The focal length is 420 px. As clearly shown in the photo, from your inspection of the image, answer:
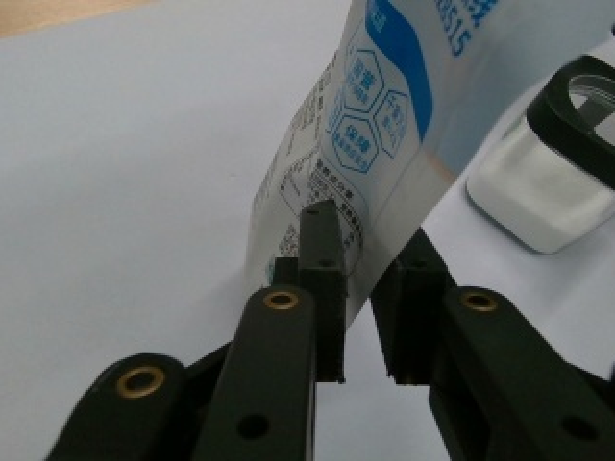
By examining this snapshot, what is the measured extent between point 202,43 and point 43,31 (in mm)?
101

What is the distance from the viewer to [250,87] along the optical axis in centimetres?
28.2

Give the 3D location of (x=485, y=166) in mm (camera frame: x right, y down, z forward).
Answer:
(107, -39, 249)

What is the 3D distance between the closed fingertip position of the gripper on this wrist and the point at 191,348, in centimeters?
10.9

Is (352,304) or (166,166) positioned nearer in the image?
(352,304)

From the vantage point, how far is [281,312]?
7.1 centimetres

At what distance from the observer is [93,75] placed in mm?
259

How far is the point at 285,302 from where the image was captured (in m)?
0.076

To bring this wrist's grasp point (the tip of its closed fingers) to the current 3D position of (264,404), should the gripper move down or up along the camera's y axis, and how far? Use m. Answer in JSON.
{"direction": "down", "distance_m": 0.020}

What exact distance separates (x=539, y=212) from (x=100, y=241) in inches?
9.16

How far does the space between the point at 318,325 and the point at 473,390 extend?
0.031m

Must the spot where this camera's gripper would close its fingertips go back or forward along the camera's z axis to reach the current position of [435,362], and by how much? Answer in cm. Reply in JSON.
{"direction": "back", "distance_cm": 3.1}

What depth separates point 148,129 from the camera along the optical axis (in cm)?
24.6

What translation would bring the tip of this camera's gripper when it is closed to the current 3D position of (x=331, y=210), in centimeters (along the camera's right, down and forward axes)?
(-0.5, -0.7, -0.9)

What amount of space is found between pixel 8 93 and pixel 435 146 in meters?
0.263

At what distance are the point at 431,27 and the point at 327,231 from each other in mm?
45

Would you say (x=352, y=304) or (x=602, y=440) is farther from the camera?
(x=352, y=304)

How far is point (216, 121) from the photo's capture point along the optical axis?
25.9 cm

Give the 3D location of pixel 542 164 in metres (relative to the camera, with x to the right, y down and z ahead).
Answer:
(0.124, -0.035, 0.217)

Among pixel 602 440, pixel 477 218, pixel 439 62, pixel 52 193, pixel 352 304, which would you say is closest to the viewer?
pixel 602 440

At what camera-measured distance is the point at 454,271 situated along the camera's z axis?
235 millimetres

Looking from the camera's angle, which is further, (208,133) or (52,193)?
(208,133)

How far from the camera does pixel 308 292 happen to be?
7.6 centimetres

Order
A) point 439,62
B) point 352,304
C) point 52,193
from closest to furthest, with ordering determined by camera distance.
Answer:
point 439,62 → point 352,304 → point 52,193

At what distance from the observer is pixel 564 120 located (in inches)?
7.64

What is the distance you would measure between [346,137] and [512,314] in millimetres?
51

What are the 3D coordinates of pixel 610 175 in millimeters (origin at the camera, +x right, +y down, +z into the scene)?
(143, -26, 194)
